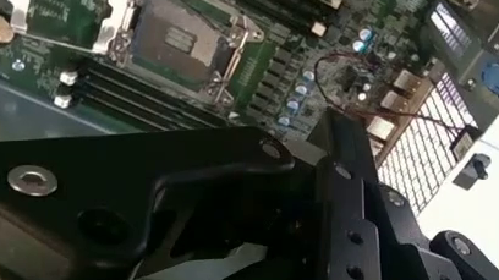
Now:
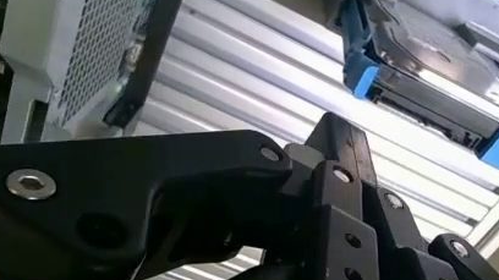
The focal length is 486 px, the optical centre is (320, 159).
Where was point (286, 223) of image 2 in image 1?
on the gripper
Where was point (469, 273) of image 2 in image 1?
on the gripper
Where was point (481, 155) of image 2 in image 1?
out of view
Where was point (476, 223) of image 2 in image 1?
out of view
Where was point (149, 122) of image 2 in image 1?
hidden
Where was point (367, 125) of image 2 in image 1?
out of view
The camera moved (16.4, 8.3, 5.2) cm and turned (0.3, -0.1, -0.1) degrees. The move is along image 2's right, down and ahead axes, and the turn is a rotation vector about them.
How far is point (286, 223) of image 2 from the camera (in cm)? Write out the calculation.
In image 1: it moves with the camera, so can't triangulate
Depth ≈ 10.7 cm
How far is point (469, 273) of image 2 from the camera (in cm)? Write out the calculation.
In image 1: it moves with the camera, so can't triangulate
Depth ≈ 10.7 cm
